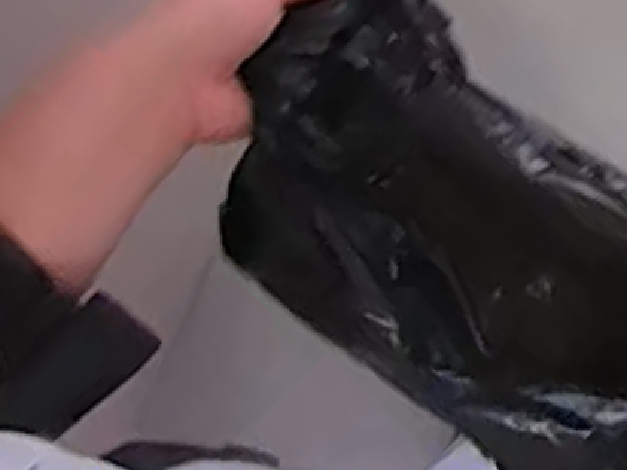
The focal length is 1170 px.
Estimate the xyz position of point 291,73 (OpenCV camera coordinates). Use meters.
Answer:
(-0.010, -0.077, 0.564)

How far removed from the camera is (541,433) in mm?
535

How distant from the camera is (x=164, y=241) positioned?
112.1cm

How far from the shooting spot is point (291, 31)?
55.8 cm

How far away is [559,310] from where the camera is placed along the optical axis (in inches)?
32.54

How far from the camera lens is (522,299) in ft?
2.64

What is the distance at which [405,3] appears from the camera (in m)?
0.56

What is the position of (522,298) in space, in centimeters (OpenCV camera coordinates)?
(14.5, 4.4, 80.4)

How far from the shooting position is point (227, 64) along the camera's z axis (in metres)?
0.54

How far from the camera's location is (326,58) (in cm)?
56.5

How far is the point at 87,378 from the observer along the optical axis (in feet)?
1.64
